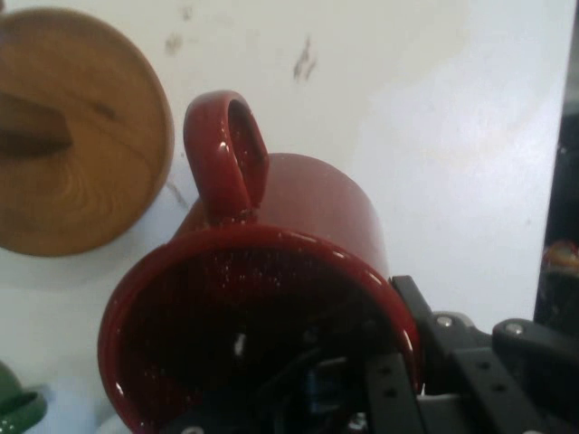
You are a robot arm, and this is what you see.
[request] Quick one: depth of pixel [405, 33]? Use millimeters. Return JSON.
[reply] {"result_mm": 331}
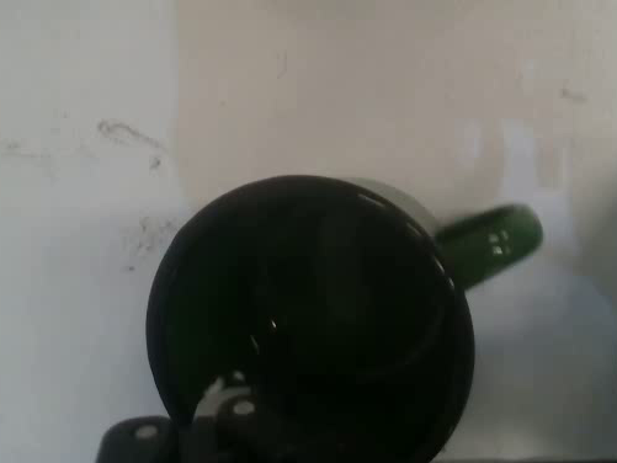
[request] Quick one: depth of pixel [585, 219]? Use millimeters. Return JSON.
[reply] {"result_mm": 255}
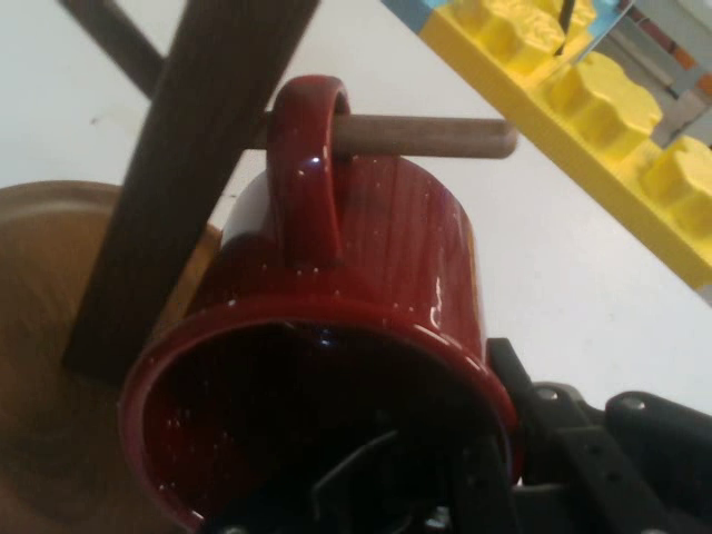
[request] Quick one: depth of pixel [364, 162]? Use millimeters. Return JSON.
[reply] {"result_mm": 174}
